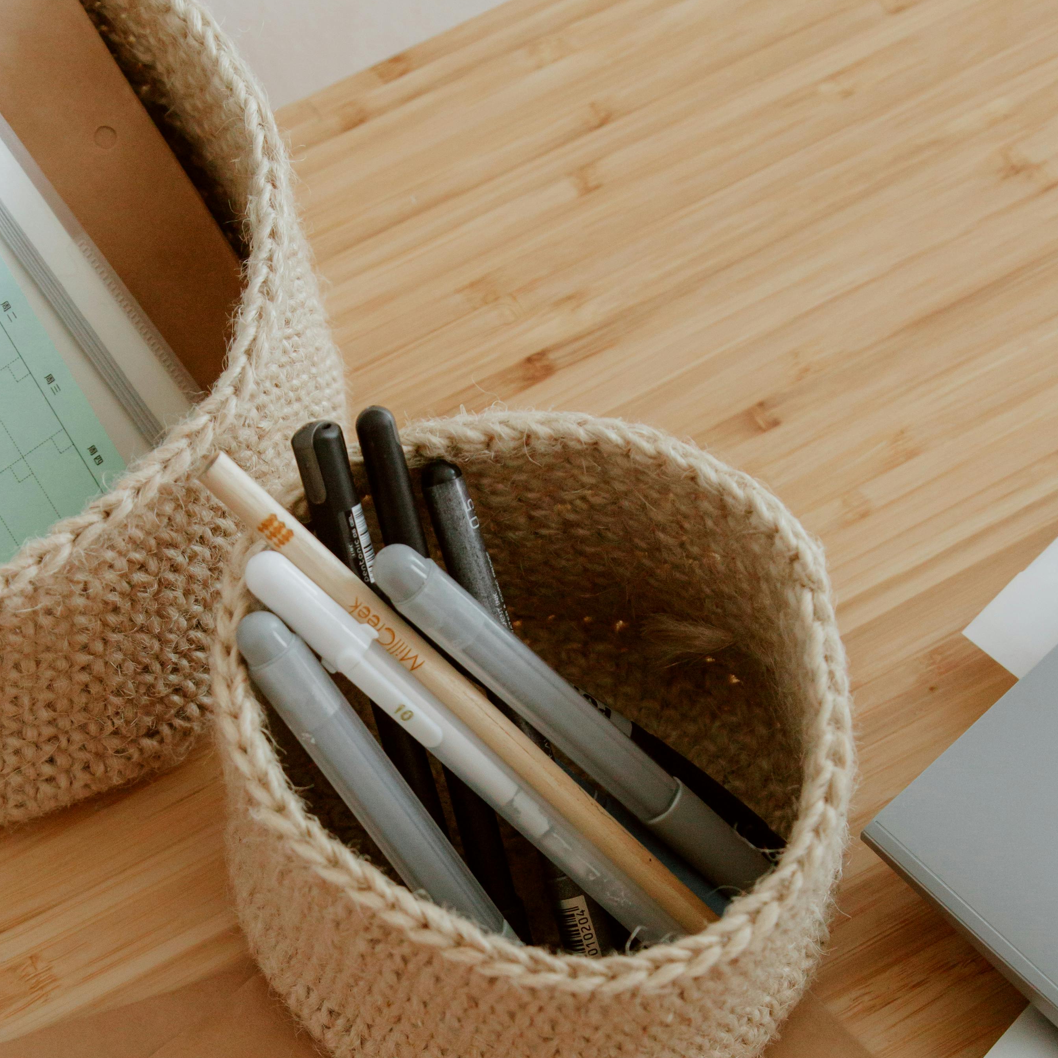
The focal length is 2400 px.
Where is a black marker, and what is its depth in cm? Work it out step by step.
Position in the image: (413, 533)
Opposite edges: (370, 408), (525, 941)
Size in the image = sqrt((525 - 370)^2 + (941 - 408)^2) = 555 px
Real size ≈ 12.8 cm
Depth = focal length * real size / size in the image = 2400 * 12.8 / 555 = 55.4 cm
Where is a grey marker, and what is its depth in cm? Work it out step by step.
Position in the image: (566, 720)
Opposite edges: (381, 552), (751, 883)
Size in the image = sqrt((751 - 381)^2 + (883 - 552)^2) = 496 px
Real size ≈ 11.5 cm
Depth = focal length * real size / size in the image = 2400 * 11.5 / 496 = 55.6 cm
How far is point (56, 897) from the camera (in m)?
0.595
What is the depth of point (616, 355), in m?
0.654
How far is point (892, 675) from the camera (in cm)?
61.1
